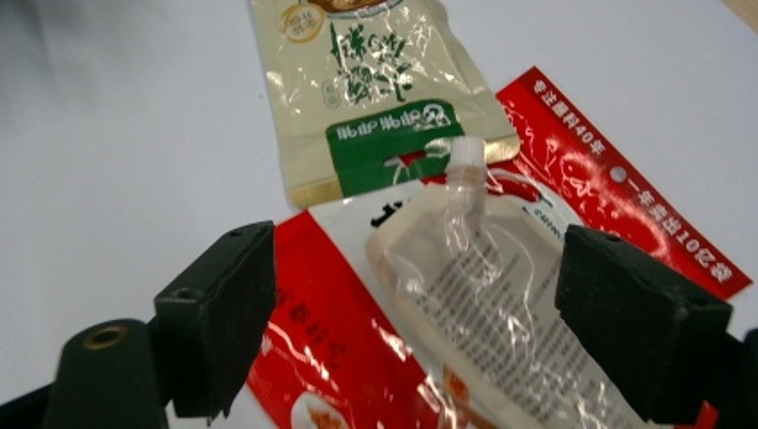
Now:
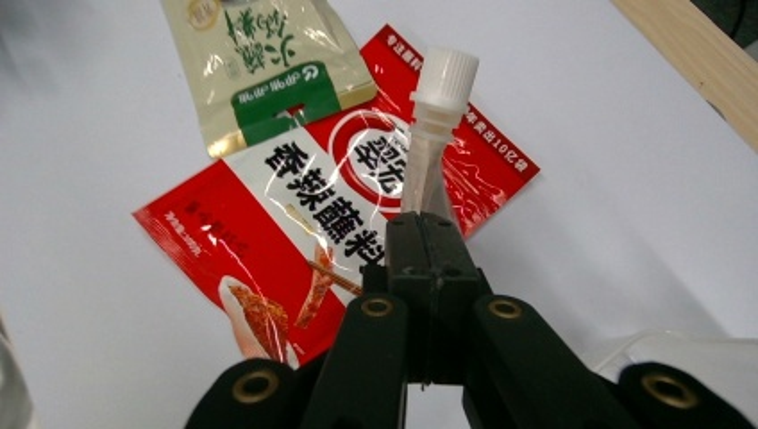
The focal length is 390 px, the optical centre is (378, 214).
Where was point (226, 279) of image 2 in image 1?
[306, 398]
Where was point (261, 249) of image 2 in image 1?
[364, 357]
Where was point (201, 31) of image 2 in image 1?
[296, 43]
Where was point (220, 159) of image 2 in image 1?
[306, 212]
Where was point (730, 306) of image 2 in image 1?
out of view
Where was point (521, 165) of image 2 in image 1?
[721, 272]
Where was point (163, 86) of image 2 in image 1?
[237, 105]
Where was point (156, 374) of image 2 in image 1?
out of view
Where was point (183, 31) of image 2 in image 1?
[272, 42]
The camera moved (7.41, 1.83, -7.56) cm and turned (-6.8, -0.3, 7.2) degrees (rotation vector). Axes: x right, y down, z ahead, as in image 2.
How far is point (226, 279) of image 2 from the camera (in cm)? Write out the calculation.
Match in image 1: (306, 398)
Lens distortion: small
Corrected for the turn = (306, 398) rotated by (6.8, 0.3, -7.2) degrees = (331, 351)
Parallax in x = 331 - 226 = 105 px
Pixels from centre = 331 - 378 = -47 px
Depth = (focal length * move right - pixels from centre * move ahead) / parallax = (390 * 7.41 - (-47) * (-7.56)) / 105 = (2889.9 - 355.32) / 105 = 2534.58 / 105 = 24.1 cm
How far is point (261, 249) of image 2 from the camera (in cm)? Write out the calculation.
Match in image 1: (364, 357)
Lens distortion: small
Corrected for the turn = (364, 357) rotated by (6.8, 0.3, -7.2) degrees = (381, 307)
Parallax in x = 381 - 261 = 120 px
Pixels from centre = 381 - 378 = 3 px
Depth = (focal length * move right - pixels from centre * move ahead) / parallax = (390 * 7.41 - 3 * (-7.56)) / 120 = (2889.9 - (-22.68)) / 120 = 2912.58 / 120 = 24.3 cm
